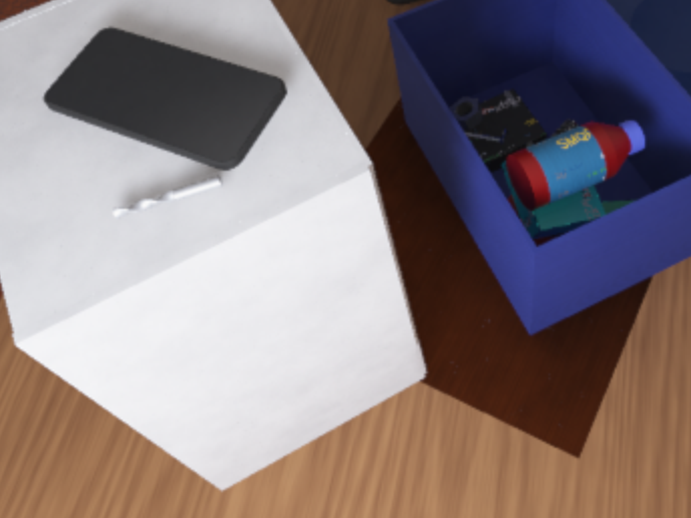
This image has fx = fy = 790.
1. Give the depth of the bottle at (571, 161) relative to the camera.
[A] 41.6 centimeters [B] 66.9 centimeters
B
2. What depth does the camera see the phone at (167, 97) at?
[A] 33.4 centimeters [B] 49.9 centimeters
B
3. What's farther from the viewpoint: the point at (505, 237) or the point at (458, 266)?
[A] the point at (505, 237) [B] the point at (458, 266)
B
4. How far does the point at (332, 416) lie from the point of view of this shot?
[A] 124.9 centimeters [B] 73.8 centimeters
B
5. Can you tell how far the point at (481, 334) is from the camera?
[A] 36.5 centimeters [B] 77.8 centimeters
B
6. What depth would a depth sensor at the camera report for the point at (471, 105)?
[A] 85.3 centimeters [B] 42.6 centimeters [C] 21.2 centimeters
A
7. Need depth of the point at (643, 127) from the camera.
[A] 45.3 centimeters [B] 76.5 centimeters
B
8. What is the depth value of the point at (497, 284)?
[A] 124.3 centimeters [B] 79.9 centimeters
B
